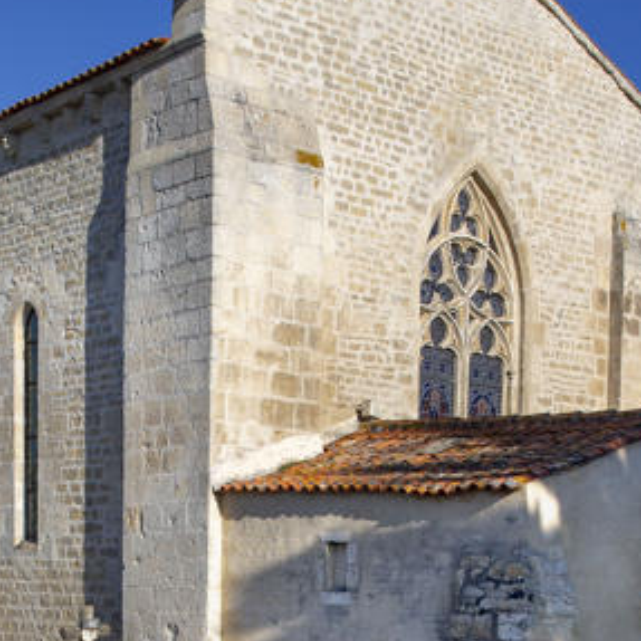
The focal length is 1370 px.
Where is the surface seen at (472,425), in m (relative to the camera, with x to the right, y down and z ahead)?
(1.79, 1.24, 16.27)

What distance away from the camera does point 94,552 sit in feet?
57.9

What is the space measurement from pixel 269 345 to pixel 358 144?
10.3 ft

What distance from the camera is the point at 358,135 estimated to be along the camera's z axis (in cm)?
1788

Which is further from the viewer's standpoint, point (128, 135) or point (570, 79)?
point (570, 79)

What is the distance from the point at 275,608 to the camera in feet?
50.5

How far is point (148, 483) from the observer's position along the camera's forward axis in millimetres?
16583

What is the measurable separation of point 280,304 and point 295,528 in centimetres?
287

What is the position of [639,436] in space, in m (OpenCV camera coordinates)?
(3.38, 1.23, 14.71)

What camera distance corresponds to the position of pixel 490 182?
1968 cm

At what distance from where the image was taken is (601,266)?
2136cm

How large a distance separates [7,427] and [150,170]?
486 cm

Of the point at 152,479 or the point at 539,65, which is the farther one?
the point at 539,65

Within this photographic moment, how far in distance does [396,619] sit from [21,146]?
9125mm

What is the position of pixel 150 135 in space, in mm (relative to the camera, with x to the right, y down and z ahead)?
(-2092, -2285, 16769)

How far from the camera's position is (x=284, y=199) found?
16.6 m

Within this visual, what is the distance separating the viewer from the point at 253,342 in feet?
53.4

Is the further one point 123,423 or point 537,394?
point 537,394

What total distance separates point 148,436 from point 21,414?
337 centimetres

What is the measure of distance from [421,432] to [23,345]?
20.3 ft

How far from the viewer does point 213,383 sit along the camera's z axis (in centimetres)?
1579
